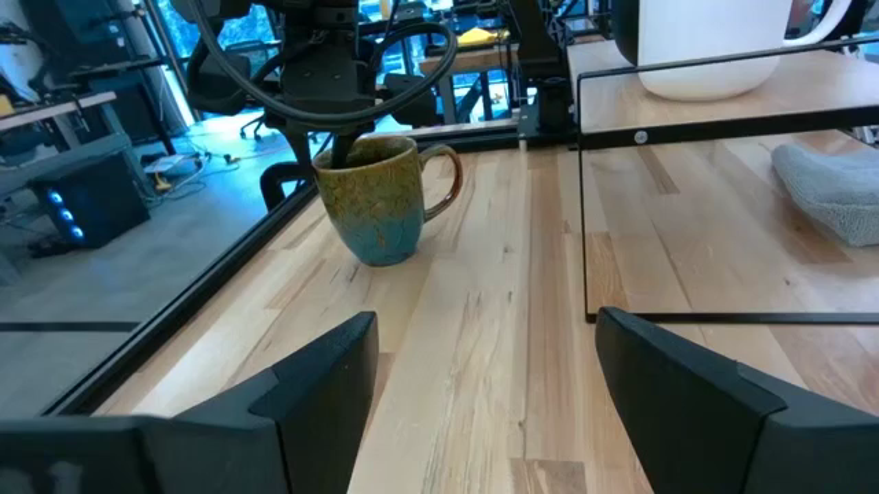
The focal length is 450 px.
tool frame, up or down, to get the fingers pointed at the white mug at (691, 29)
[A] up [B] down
[A] up
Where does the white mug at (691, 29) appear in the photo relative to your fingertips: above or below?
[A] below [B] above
[B] above
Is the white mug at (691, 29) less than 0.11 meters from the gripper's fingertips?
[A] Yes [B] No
[B] No
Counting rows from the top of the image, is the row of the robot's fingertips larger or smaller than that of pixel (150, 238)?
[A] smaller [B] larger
[B] larger
